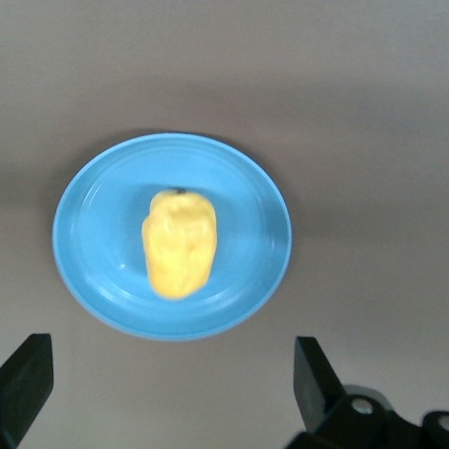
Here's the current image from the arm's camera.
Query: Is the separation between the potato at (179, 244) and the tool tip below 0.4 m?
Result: Yes.
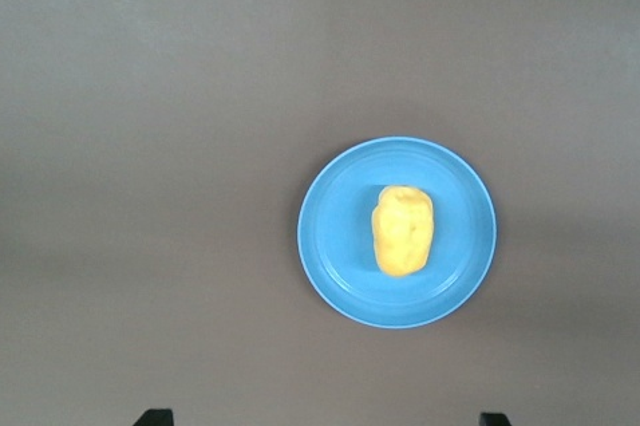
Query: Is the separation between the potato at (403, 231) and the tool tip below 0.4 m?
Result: Yes.
